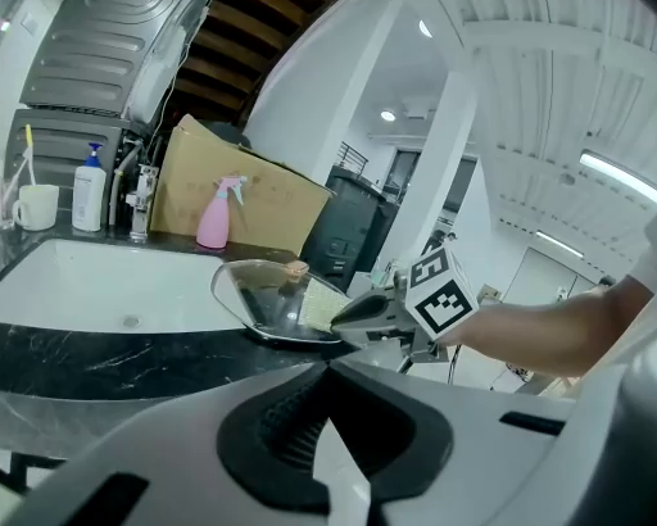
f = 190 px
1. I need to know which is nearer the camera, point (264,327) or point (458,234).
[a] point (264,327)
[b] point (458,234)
a
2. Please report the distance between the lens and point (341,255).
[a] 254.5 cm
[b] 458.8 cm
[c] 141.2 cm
c
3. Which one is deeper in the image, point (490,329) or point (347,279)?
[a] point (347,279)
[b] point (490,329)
a
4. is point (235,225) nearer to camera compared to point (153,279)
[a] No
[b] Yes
a
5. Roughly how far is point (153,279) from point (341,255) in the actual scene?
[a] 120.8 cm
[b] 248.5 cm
a
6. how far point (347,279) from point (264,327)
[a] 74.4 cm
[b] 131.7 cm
b
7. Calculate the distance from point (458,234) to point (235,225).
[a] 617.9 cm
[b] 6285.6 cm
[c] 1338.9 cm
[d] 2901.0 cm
a
